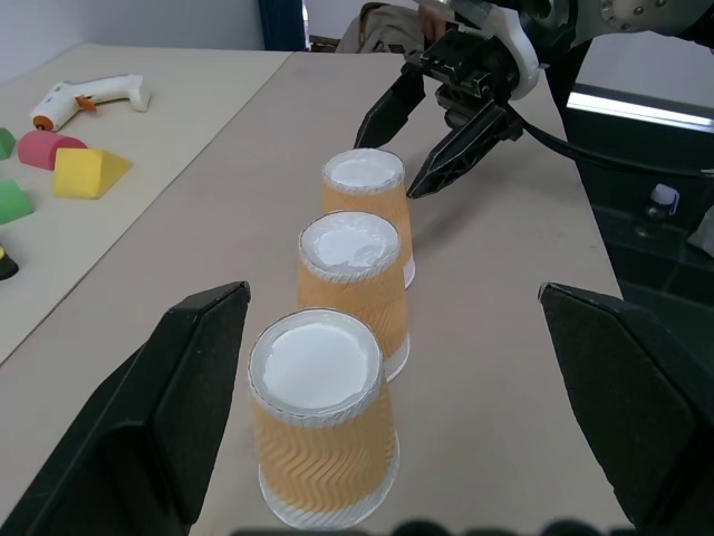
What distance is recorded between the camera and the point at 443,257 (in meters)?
0.337

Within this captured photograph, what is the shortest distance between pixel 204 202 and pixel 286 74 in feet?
1.149

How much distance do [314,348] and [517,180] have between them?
0.318 m

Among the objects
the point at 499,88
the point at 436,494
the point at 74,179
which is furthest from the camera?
the point at 74,179

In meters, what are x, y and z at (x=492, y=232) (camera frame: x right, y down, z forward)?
(0.110, -0.032, 0.359)

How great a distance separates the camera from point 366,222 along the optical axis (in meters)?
0.234

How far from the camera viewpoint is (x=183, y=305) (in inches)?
3.18

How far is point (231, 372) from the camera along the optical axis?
0.091 metres

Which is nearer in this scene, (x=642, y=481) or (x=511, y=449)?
(x=642, y=481)

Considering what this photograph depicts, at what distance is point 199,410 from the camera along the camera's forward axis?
72mm

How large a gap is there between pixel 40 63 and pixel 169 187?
536 mm

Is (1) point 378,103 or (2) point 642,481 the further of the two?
(1) point 378,103

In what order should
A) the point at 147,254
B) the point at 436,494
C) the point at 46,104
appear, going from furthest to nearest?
the point at 46,104, the point at 147,254, the point at 436,494

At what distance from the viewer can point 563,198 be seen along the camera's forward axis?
394mm

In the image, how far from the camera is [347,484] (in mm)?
187

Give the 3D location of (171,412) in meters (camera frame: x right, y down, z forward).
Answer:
(-0.027, 0.020, 0.063)

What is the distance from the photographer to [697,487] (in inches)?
2.39

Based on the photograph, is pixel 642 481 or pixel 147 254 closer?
pixel 642 481

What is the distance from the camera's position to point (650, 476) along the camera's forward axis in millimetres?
67

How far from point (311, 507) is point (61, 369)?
0.187 m

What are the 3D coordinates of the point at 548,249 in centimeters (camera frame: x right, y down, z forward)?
(14.9, -1.7, 34.1)

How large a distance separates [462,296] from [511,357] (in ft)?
0.187

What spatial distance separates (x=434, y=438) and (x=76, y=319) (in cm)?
25.2
